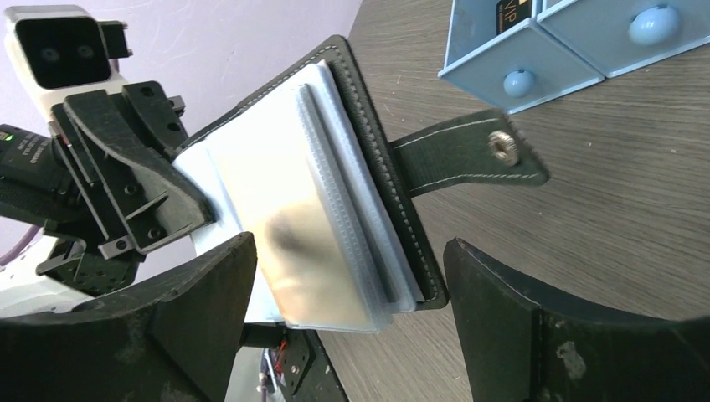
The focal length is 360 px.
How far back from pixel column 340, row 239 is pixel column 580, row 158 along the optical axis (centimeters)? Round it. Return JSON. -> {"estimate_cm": 10}
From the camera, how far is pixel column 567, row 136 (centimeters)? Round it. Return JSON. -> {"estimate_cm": 24}
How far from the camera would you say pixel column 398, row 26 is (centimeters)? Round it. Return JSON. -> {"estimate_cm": 50}
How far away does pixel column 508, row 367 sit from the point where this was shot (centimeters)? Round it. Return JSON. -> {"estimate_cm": 9}
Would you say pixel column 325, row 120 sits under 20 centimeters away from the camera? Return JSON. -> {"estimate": true}
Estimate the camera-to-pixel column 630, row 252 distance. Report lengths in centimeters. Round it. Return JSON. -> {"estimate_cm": 19}
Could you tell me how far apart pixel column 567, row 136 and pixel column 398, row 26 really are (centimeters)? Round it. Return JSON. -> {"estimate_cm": 33}
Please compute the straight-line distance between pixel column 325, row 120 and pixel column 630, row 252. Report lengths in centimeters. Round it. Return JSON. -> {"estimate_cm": 18}
